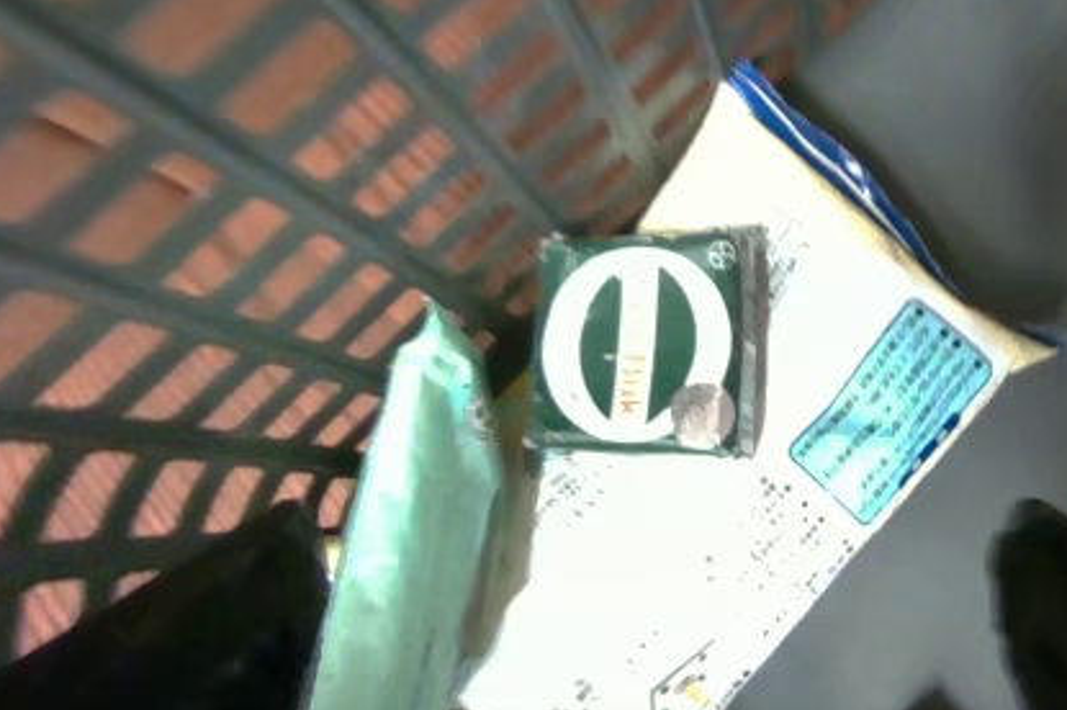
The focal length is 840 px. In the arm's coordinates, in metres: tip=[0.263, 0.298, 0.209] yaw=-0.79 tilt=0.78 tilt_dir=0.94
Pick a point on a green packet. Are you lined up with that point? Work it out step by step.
Green packet: pixel (654, 315)
Where the gripper would land if lowered straight down: (727, 533)
Offset right in the picture ≈ -0.019 m
Offset up in the picture ≈ 0.059 m
Picture right, in the arm's axes = (cos(yaw), sin(yaw)) = (cos(-0.79), sin(-0.79)) = (0.704, -0.710)
Picture up, in the arm's axes = (-sin(yaw), cos(yaw)) = (0.710, 0.704)
Move = offset right × picture right + offset up × picture up = -0.019 × (0.704, -0.710) + 0.059 × (0.710, 0.704) = (0.029, 0.055) m
New position = tip + move = (0.263, 0.298) + (0.029, 0.055) = (0.292, 0.353) m
Length of the move = √(0.029² + 0.055²) = 0.062 m
Lined up (within 0.02 m)? 0.062 ≥ 0.02, so no
